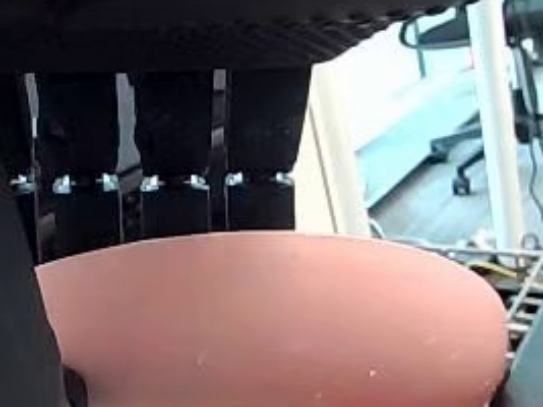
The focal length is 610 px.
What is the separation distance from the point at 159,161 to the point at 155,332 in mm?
38

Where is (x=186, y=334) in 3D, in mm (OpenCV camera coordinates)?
(-17, 25, 119)

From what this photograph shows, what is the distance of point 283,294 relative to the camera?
12.7 centimetres

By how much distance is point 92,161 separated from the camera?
0.419ft

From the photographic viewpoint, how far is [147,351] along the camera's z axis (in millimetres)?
116

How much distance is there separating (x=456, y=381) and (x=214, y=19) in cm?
10.5

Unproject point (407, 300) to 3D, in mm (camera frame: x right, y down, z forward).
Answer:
(28, 20, 140)

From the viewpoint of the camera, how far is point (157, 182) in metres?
0.135

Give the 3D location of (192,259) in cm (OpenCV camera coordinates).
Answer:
(-1.6, 1.1, 12.1)

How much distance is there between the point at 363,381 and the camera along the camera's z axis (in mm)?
132

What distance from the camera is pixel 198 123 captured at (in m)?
0.131

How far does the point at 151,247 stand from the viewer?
12.0 cm

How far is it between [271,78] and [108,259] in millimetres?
49

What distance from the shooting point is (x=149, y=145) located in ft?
0.431

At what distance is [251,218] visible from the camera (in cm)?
14.1
